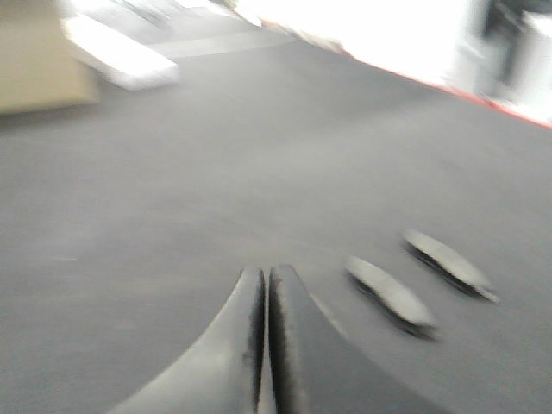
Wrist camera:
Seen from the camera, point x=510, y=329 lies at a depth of 42.6 cm.
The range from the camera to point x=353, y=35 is 133.0 cm.
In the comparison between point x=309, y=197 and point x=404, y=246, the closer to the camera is point x=404, y=246.
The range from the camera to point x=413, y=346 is 40.8 cm.
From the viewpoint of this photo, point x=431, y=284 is 47.7 cm away.
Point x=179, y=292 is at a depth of 46.3 cm.
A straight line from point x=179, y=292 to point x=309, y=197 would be 24.9 cm long.
